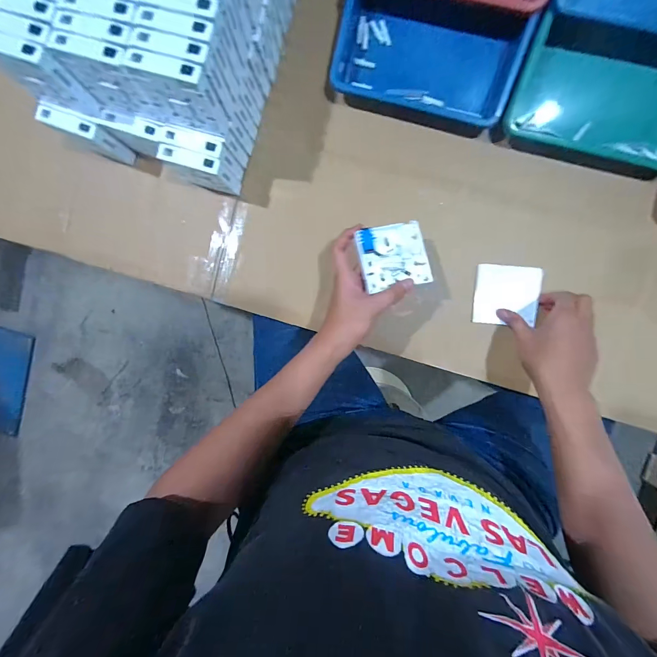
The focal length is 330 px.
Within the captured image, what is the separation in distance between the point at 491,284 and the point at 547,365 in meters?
0.14

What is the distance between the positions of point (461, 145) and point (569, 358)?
32.9 cm

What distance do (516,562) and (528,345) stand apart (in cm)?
25.9

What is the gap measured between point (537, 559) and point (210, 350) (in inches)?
48.22

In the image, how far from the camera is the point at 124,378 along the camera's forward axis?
133.2cm

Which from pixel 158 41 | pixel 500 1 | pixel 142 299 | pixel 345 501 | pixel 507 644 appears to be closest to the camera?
pixel 507 644

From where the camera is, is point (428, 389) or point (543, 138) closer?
point (543, 138)

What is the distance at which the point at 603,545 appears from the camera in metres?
0.33

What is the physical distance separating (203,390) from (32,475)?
2.906ft

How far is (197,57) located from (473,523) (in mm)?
518

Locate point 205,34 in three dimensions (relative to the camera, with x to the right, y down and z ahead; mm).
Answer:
(-126, -302, 338)

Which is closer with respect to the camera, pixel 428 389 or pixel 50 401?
pixel 428 389

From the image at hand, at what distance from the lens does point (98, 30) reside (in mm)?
344

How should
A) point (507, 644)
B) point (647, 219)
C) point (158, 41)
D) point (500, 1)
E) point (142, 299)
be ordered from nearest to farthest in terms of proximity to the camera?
point (507, 644) < point (158, 41) < point (500, 1) < point (647, 219) < point (142, 299)

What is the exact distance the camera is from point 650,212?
0.45m

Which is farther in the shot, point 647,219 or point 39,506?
point 39,506

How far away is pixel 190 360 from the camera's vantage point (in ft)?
4.34

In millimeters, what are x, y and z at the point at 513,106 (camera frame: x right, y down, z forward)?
(246, -295, 436)

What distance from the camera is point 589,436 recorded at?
361 millimetres

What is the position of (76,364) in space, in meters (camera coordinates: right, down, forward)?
(-1.077, 0.153, 1.408)

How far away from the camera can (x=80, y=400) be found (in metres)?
1.43

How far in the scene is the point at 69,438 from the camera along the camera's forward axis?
1.45 metres

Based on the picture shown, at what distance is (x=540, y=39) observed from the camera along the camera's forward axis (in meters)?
0.41
